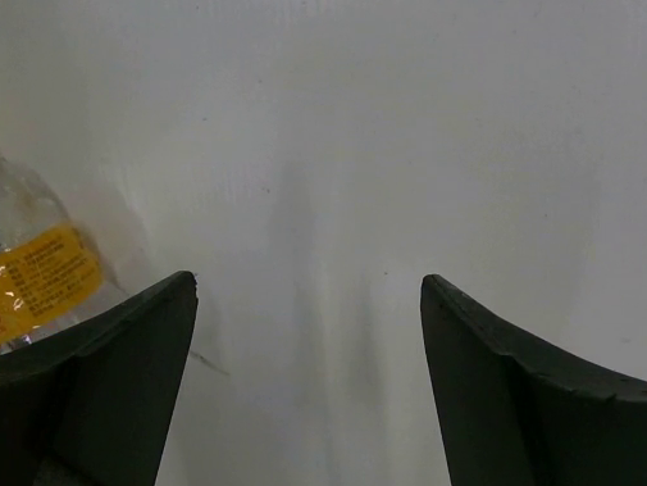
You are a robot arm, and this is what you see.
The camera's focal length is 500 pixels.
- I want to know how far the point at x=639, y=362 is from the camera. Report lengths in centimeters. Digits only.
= 27.0
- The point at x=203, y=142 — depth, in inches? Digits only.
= 8.4
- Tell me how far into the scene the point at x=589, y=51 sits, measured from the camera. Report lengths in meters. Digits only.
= 0.214
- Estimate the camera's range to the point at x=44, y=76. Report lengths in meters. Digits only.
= 0.199
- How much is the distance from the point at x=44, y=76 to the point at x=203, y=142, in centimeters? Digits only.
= 6.8
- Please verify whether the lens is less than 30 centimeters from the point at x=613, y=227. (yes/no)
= Yes
